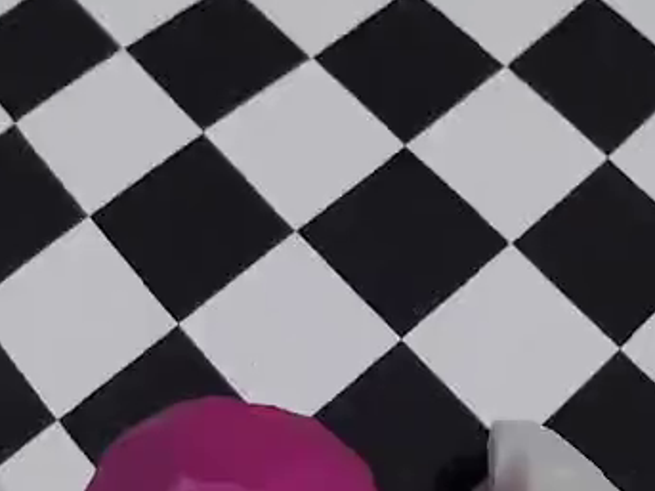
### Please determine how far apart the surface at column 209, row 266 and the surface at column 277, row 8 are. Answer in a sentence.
The distance from the surface at column 209, row 266 to the surface at column 277, row 8 is 4.3 centimetres.

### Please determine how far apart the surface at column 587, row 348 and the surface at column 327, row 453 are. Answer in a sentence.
The distance from the surface at column 587, row 348 to the surface at column 327, row 453 is 4.6 centimetres.

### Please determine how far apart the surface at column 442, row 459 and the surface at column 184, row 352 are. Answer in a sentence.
The distance from the surface at column 442, row 459 to the surface at column 184, row 352 is 3.5 centimetres.

